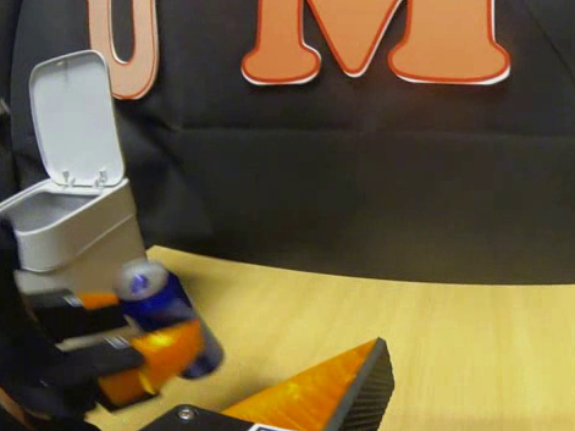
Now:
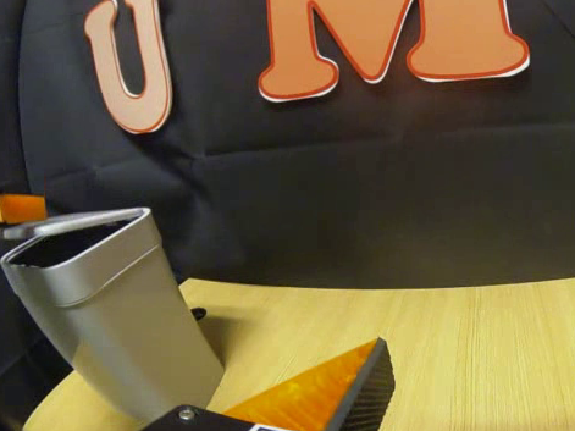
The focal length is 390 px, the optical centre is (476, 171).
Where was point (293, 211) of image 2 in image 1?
[262, 193]
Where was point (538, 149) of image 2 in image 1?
[506, 158]
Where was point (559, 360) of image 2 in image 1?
[510, 365]
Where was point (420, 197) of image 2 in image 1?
[385, 192]
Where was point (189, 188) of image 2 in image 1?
[165, 158]
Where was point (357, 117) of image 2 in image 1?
[333, 108]
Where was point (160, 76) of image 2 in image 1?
[149, 46]
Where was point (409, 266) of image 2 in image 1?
[368, 257]
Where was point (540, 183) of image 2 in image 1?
[503, 191]
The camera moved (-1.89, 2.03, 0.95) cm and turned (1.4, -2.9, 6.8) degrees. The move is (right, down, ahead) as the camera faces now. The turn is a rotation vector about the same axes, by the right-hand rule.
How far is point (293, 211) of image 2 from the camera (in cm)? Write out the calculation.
Same point in image 1: (262, 193)
Lens distortion: too large to triangulate
Estimated depth ≈ 57.5 cm
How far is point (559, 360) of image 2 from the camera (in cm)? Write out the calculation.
Same point in image 1: (510, 365)
Lens distortion: too large to triangulate
Estimated depth ≈ 45.2 cm
